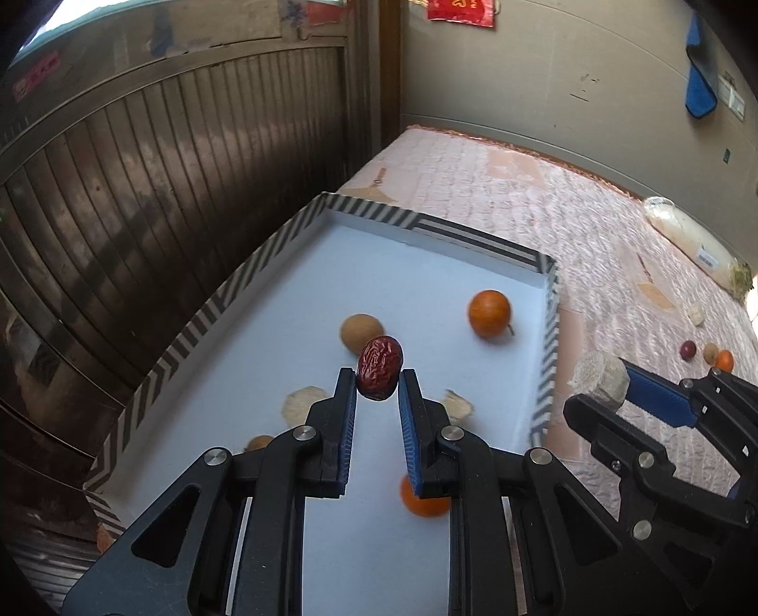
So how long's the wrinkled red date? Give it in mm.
28 mm
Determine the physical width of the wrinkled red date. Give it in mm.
18 mm
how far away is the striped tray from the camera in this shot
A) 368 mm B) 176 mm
B
